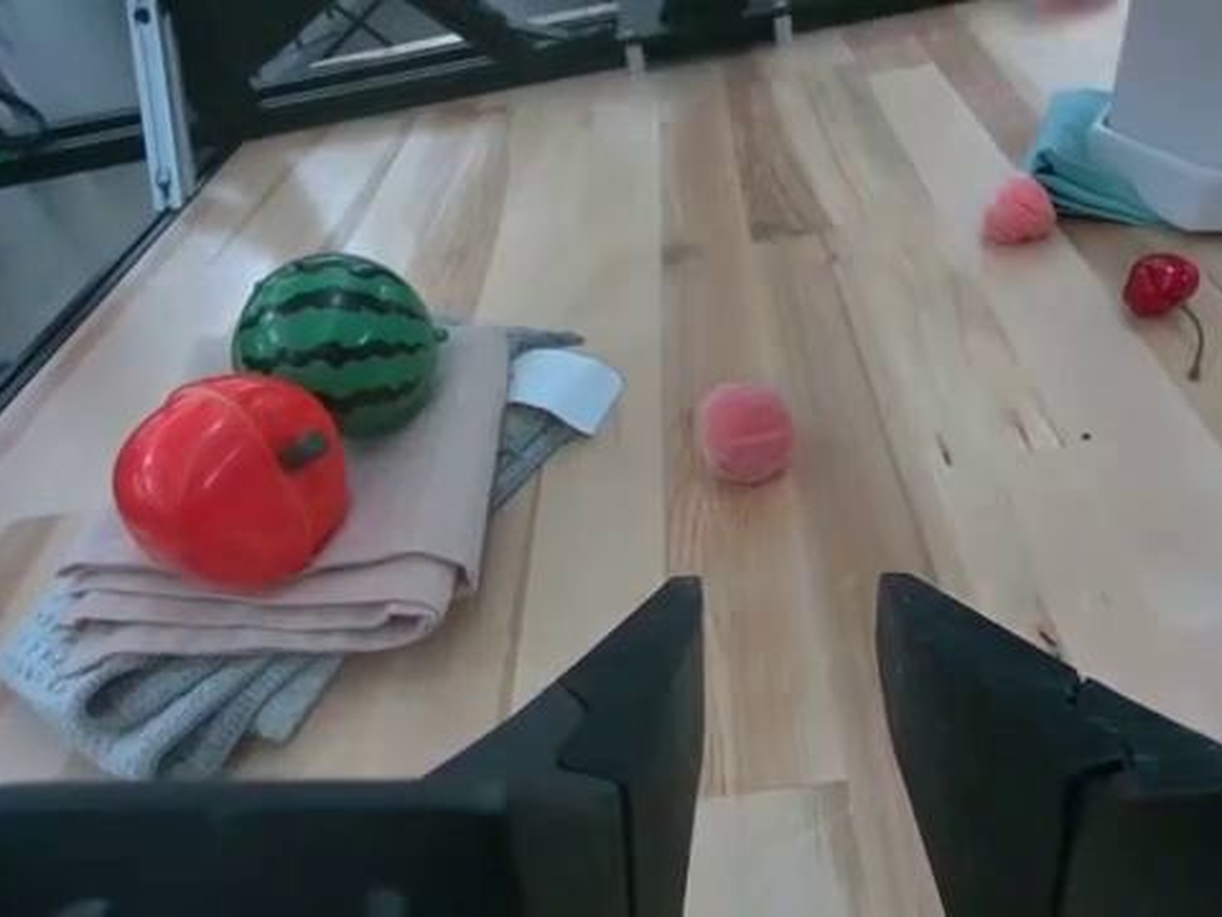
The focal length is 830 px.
- The red tomato at column 232, row 472 width, in inches? A rough figure will do. Tell me briefly.
- I'd put it at 2 in.
- the depth at the green striped melon at column 334, row 329, in inches? A rough figure will do. Tell me briefly.
- 10 in from the camera.
- i need the depth for the red tomato at column 232, row 472
Answer in inches. A rough figure will do. Tell me briefly.
- The depth is 8 in.
